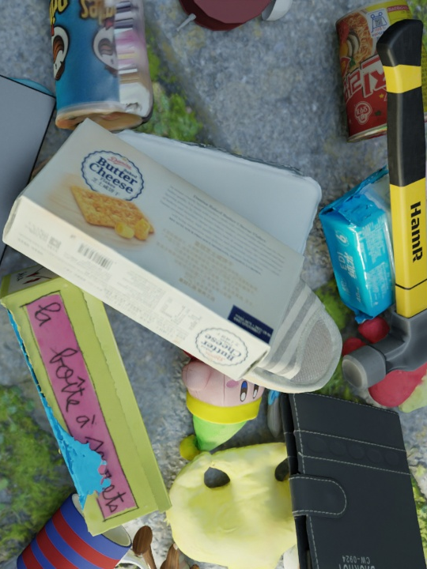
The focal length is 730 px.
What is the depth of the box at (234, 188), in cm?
66.9
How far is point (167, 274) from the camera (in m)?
0.526
